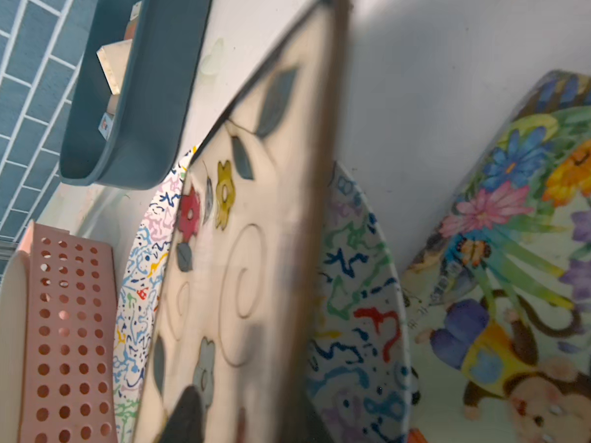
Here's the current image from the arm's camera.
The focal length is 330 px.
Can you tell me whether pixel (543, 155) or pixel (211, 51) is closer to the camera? pixel (543, 155)
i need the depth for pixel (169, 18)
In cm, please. 26.1 cm
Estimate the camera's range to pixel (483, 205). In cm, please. 13.9 cm
